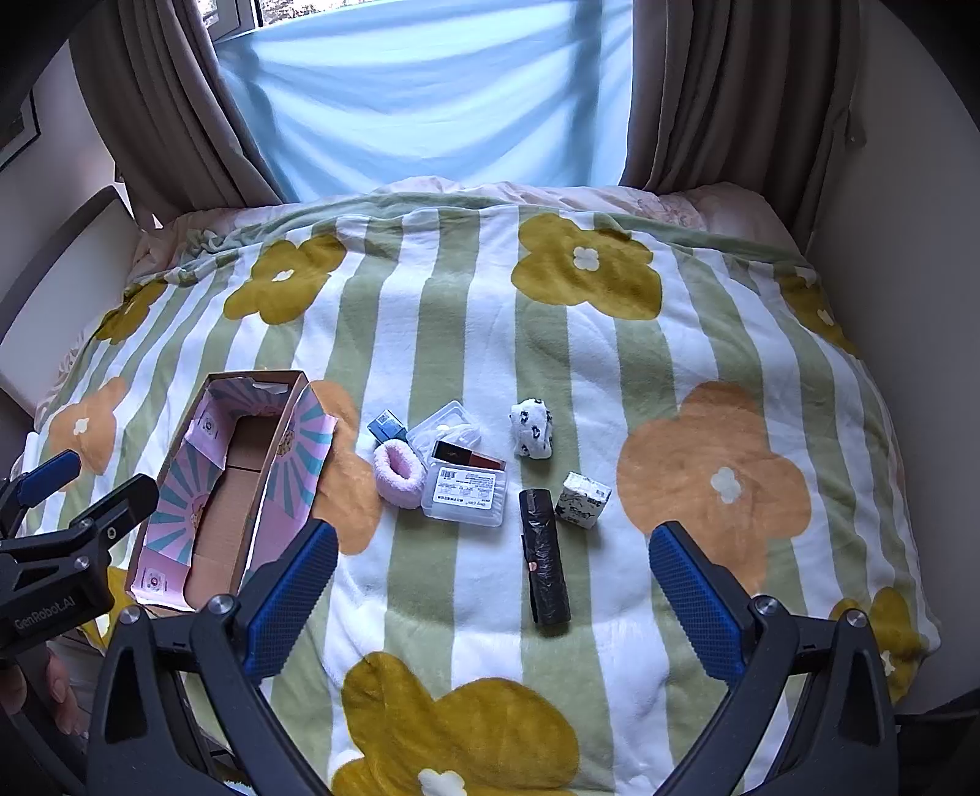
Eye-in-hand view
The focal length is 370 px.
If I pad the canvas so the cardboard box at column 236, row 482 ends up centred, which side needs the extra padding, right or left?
Left
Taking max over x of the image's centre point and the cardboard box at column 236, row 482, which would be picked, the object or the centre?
The centre
